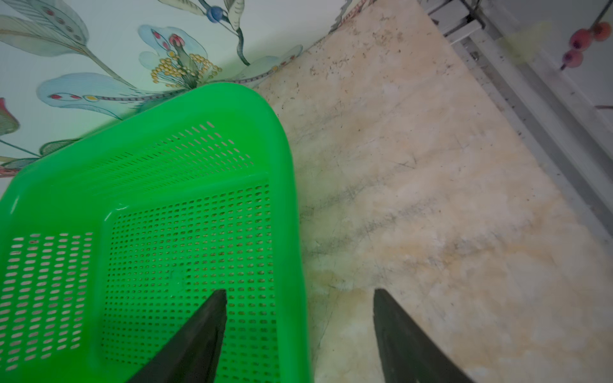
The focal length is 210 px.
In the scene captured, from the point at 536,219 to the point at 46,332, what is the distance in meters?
0.504

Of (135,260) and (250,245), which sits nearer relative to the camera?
(250,245)

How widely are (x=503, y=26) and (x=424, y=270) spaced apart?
216 mm

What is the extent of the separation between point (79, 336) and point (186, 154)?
292 mm

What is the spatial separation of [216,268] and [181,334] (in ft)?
0.580

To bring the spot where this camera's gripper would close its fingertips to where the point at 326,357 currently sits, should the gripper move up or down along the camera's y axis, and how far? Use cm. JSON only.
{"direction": "down", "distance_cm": 8.6}

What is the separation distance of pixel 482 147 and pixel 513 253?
2.91 inches

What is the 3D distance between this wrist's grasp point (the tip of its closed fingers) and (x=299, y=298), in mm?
8

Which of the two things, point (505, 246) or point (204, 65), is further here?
point (204, 65)

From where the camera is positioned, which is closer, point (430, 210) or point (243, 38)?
point (430, 210)

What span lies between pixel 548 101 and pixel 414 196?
5.06 inches

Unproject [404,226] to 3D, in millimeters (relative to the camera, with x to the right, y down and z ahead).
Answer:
(87, 33, 177)

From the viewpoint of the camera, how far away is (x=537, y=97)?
174 mm

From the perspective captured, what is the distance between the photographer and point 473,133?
17.1 centimetres

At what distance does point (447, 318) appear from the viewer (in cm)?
15.6

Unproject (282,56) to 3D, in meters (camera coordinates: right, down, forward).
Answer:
(-0.018, -0.132, 0.240)

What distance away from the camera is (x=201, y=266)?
0.792ft

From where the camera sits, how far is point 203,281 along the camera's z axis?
238 millimetres

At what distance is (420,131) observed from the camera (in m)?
0.186

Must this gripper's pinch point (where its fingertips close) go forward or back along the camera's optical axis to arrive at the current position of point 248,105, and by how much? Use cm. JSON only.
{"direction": "forward", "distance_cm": 3.5}

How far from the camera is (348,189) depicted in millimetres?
200

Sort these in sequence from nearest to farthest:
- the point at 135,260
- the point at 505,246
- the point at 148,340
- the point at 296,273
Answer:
the point at 296,273 < the point at 505,246 < the point at 148,340 < the point at 135,260

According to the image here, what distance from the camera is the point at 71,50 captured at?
6.65 inches

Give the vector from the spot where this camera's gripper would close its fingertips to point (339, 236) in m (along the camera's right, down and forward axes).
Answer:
(0.036, -0.006, 0.100)

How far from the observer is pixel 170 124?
16.2 cm

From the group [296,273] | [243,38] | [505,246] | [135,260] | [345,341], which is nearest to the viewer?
[296,273]

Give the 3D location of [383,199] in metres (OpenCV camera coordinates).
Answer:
(0.074, 0.013, 0.187)
